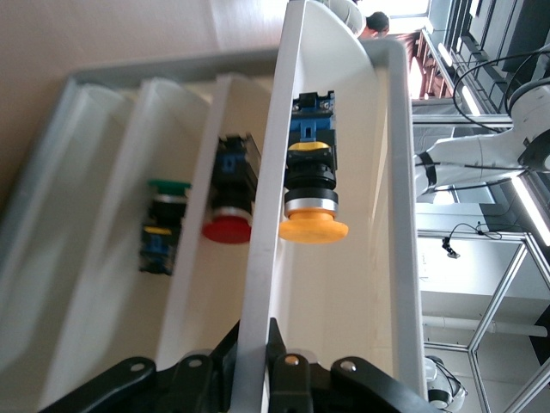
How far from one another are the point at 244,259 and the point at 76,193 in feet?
0.500

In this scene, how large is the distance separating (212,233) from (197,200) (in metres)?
0.025

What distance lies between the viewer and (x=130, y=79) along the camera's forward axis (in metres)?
0.286

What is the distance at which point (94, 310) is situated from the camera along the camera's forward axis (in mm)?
223

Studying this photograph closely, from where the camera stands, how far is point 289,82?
6.50 inches

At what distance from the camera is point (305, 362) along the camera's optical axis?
0.107 meters

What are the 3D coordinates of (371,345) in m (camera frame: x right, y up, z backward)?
(0.075, -0.108, -0.264)

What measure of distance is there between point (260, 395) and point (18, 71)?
0.300m

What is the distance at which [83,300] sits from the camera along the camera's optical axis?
21.6 cm

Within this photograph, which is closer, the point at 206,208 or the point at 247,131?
the point at 206,208

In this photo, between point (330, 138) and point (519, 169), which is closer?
point (330, 138)

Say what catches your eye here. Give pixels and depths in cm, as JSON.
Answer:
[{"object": "wall", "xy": [267, 216], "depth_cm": 14.1}, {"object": "red button", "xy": [229, 203], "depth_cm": 23.6}]

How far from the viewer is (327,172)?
0.174 m

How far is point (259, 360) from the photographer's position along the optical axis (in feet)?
0.392

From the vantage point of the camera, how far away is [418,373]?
15.7cm

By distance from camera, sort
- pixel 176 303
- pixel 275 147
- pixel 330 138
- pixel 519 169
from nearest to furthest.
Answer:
pixel 275 147, pixel 330 138, pixel 176 303, pixel 519 169

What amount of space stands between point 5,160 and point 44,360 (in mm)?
151

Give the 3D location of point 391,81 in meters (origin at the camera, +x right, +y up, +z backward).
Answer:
(0.076, 0.086, -0.222)
